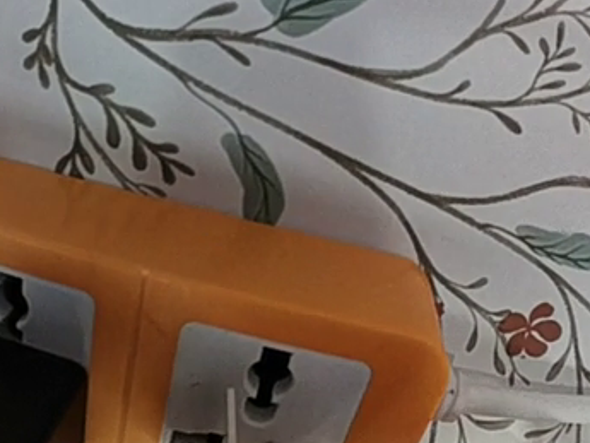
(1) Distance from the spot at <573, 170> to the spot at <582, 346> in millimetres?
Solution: 44 millimetres
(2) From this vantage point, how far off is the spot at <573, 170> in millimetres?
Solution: 115 millimetres
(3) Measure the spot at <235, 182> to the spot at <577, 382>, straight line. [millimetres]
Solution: 98 millimetres
